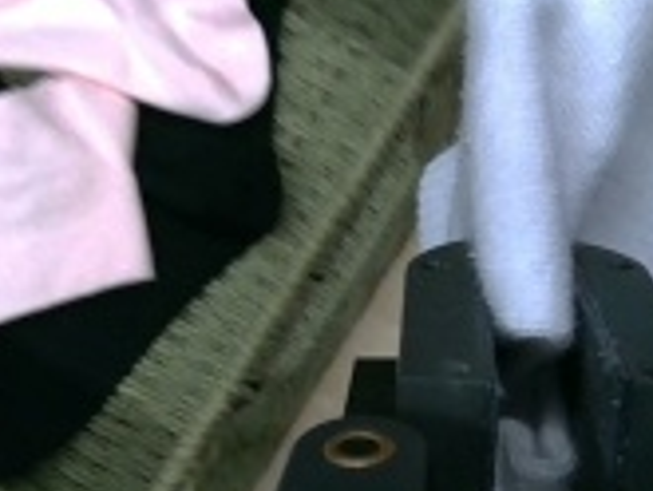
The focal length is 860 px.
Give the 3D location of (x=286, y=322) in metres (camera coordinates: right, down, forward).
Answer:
(-0.009, 0.020, 0.224)

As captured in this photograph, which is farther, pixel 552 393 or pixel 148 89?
pixel 148 89

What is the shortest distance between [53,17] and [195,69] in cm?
6.7

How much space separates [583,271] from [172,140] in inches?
10.58

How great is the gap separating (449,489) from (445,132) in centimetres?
21.1

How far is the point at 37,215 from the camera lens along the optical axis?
0.33 metres

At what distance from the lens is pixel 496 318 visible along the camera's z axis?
3.49 inches

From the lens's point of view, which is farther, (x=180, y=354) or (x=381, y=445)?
(x=180, y=354)

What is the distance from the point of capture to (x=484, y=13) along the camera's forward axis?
0.273 feet

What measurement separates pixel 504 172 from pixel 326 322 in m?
0.19

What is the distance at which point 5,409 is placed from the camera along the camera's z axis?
1.084 ft

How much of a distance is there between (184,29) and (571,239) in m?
0.28

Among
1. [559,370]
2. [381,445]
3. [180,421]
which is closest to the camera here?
[381,445]

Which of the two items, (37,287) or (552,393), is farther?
(37,287)

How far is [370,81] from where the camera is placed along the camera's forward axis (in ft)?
1.12

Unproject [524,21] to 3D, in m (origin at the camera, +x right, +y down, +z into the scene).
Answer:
(0.019, -0.022, 0.082)

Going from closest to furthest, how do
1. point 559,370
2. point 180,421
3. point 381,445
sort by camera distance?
1. point 381,445
2. point 559,370
3. point 180,421

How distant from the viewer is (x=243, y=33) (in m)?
0.34

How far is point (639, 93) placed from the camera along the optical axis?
0.09m

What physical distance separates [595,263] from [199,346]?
0.26m

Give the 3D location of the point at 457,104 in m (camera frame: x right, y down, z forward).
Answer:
(0.042, -0.045, 0.271)

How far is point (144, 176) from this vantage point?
339mm

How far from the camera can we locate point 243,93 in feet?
1.11
